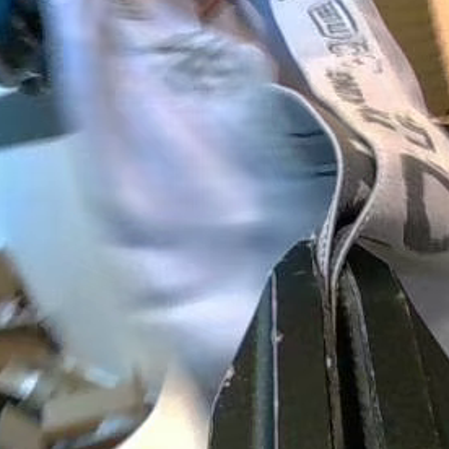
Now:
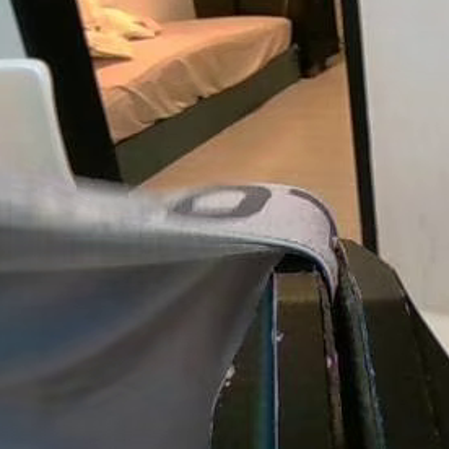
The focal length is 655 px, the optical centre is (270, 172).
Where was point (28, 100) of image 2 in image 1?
hidden
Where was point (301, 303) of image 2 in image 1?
on the gripper
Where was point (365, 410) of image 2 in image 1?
on the gripper
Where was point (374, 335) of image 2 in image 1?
on the gripper
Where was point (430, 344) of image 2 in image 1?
on the gripper
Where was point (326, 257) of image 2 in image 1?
on the gripper
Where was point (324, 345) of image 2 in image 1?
on the gripper
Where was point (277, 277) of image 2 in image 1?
on the gripper
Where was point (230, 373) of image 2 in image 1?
on the gripper
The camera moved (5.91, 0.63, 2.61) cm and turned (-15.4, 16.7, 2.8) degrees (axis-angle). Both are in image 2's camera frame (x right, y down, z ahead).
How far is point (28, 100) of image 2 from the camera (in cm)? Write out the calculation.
Match in image 1: hidden, so can't triangulate
Depth ≈ 96.5 cm
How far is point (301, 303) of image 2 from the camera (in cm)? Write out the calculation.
Match in image 1: it moves with the camera, so can't triangulate
Depth ≈ 8.3 cm
